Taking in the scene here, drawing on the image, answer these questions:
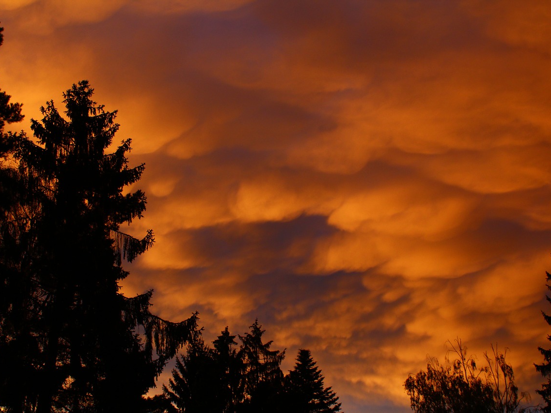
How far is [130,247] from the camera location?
1601 centimetres

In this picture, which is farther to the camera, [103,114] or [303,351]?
[303,351]

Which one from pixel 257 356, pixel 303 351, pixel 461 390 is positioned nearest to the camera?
pixel 461 390

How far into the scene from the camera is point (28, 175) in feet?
49.7

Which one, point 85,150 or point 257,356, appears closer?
point 85,150

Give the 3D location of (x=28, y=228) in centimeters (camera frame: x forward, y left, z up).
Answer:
(1462, 826, -75)

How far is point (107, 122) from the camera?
17127mm

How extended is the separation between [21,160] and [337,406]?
174ft

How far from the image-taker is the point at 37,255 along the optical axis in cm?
1436

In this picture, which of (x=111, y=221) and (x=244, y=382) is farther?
(x=244, y=382)

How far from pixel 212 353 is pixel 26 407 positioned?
20309 mm

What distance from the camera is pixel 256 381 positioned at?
119ft

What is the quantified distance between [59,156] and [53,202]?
6.31 feet

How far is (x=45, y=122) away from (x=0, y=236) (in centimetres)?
431

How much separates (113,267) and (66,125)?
18.2 ft

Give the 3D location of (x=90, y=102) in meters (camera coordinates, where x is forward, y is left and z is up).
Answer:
(17.08, 7.20, 4.06)

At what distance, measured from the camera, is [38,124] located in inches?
619

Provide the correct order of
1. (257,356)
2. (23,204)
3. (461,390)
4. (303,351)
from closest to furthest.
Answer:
(23,204) → (461,390) → (257,356) → (303,351)

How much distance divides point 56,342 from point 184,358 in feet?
93.8

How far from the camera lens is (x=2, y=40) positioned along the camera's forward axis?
60.3ft

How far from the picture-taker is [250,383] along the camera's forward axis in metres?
36.0

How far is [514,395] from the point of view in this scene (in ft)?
97.9

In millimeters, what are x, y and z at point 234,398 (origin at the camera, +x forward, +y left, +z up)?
(34530, 3237, -15025)
